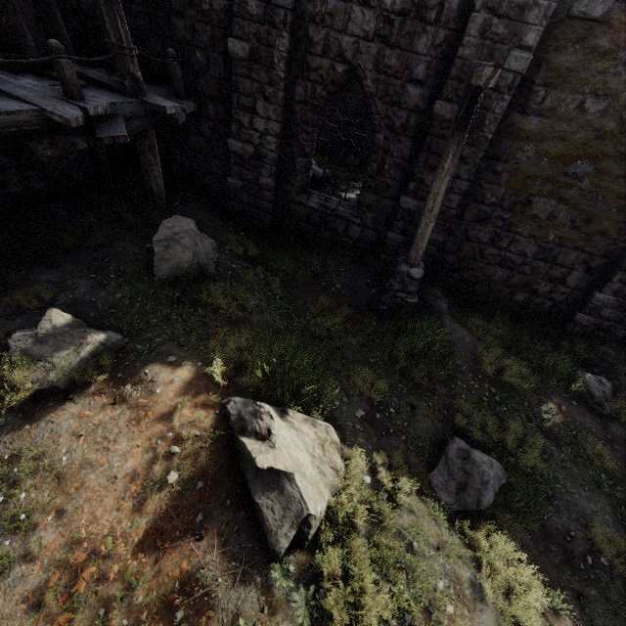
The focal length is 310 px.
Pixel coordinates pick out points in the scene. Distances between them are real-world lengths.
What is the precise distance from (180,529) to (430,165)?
7997 millimetres

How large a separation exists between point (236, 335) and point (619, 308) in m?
9.31

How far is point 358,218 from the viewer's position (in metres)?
8.72

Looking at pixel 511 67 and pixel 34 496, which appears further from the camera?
pixel 511 67

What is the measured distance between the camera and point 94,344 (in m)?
4.48

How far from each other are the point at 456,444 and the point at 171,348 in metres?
4.86

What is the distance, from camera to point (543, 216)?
7430mm

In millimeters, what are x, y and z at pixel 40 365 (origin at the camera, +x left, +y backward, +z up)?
(3689, -4238, -709)

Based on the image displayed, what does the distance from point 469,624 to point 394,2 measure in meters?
9.70

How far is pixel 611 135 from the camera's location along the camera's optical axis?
6.27 meters

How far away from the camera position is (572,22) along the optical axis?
18.3 feet

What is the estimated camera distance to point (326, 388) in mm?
4992

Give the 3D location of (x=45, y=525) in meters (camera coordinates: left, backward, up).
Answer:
(2.70, -3.16, -2.15)

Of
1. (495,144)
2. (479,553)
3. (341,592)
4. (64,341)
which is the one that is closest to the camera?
(341,592)

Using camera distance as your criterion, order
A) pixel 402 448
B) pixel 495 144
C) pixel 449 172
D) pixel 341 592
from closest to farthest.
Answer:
pixel 341 592, pixel 402 448, pixel 449 172, pixel 495 144

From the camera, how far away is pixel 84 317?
5.07 meters

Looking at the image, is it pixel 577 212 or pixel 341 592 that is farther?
pixel 577 212

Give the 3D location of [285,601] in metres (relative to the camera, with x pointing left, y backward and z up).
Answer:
(0.27, -3.01, -2.77)

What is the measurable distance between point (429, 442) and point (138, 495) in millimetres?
4377

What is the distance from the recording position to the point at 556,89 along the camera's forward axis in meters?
6.13

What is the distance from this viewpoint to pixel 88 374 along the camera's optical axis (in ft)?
14.0

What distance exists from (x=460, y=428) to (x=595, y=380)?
4122mm

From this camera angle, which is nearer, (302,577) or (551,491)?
(302,577)
